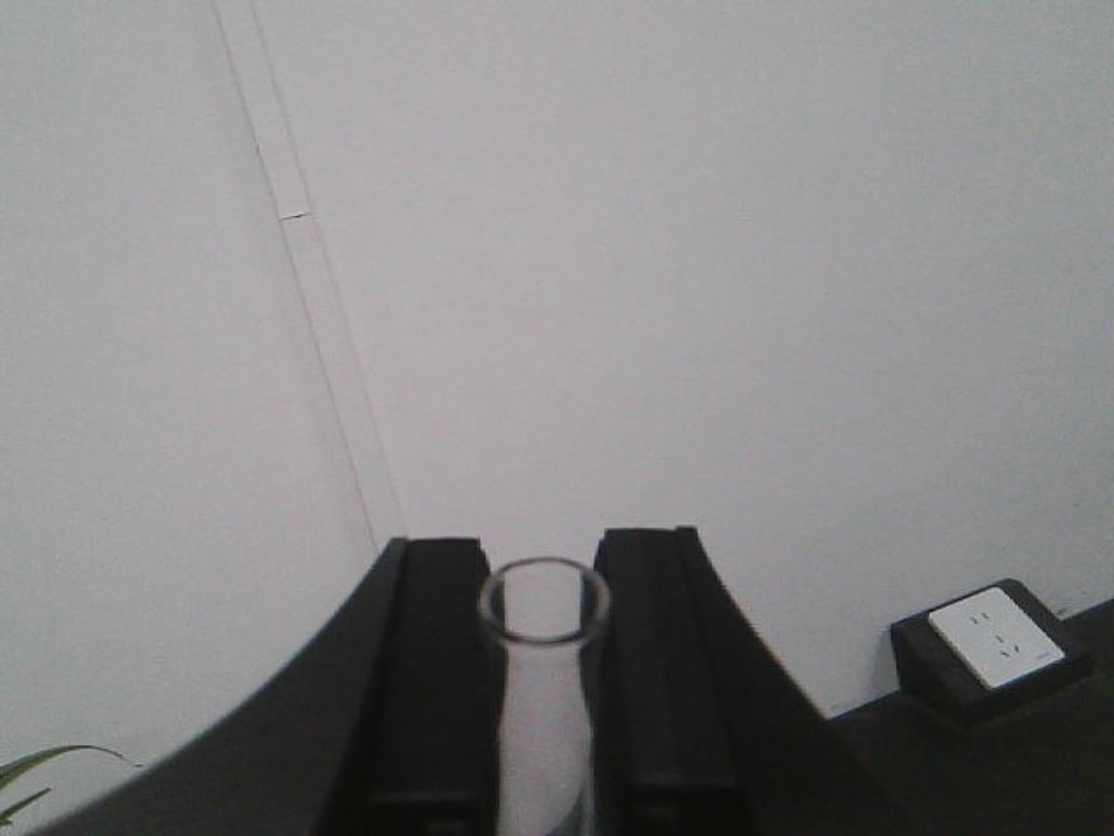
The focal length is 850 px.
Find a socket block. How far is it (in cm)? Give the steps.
Location: (987, 652)
Edge pixels: (901, 687), (1062, 624)
Span in the image = √((1062 − 901)² + (687 − 624)²) = 173 px
Real span ≈ 15.9 cm
Depth = focal length × real span ÷ span in the image = 850 × 15.9 ÷ 173 = 78.1 cm
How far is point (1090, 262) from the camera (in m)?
0.882
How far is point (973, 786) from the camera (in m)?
0.706
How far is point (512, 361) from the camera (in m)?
0.730
